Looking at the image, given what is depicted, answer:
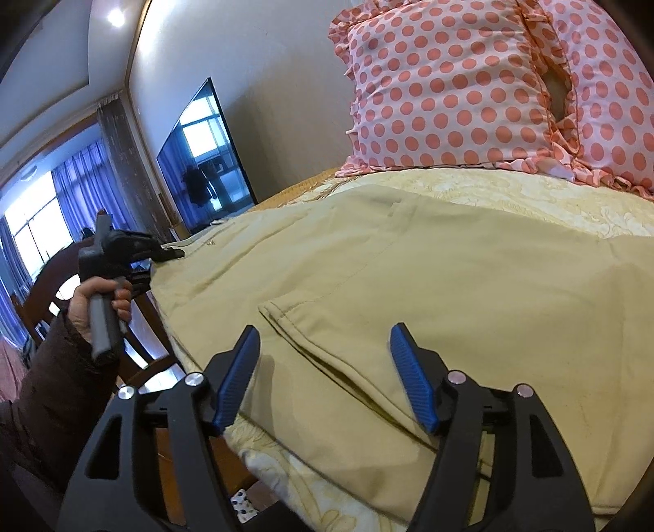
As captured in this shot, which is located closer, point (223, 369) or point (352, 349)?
point (223, 369)

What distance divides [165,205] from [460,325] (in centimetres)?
337.2

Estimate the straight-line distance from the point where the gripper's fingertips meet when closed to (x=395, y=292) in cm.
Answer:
5.4

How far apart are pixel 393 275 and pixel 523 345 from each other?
0.323 ft

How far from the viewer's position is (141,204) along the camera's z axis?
248.1 centimetres

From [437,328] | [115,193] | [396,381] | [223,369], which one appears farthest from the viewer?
[115,193]

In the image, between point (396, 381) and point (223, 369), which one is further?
point (396, 381)

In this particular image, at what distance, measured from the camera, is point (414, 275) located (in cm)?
16.2

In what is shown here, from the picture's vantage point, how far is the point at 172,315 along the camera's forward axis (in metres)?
0.208

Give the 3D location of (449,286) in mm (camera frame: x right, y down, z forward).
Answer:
(78, 11, 144)

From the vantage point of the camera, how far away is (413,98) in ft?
1.343

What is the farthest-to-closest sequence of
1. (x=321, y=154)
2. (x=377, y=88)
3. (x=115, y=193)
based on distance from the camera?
(x=115, y=193), (x=321, y=154), (x=377, y=88)

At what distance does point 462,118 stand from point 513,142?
109 mm

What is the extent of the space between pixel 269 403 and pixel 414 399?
71 millimetres

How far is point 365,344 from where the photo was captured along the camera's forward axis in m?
0.126

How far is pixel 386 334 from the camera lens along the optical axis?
0.423 feet

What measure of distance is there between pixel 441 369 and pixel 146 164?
3.508 m

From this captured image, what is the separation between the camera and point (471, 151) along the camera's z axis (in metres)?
0.376

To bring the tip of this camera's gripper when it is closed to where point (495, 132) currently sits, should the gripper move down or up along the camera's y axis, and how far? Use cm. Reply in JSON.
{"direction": "up", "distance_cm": 28.2}

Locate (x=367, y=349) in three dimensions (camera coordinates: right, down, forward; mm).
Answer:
(21, 41, 123)

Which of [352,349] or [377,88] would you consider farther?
[377,88]

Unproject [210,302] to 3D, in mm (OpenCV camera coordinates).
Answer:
(-104, 30, 209)

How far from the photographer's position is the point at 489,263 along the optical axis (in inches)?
5.77

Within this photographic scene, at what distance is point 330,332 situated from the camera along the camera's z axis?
13.9cm

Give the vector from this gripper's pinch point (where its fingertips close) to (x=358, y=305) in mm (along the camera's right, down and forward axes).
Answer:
(19, -14, 25)

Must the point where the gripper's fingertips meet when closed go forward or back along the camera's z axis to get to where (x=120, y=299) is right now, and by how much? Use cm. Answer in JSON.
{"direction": "forward", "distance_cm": 11.1}

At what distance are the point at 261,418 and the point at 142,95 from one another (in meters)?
3.200
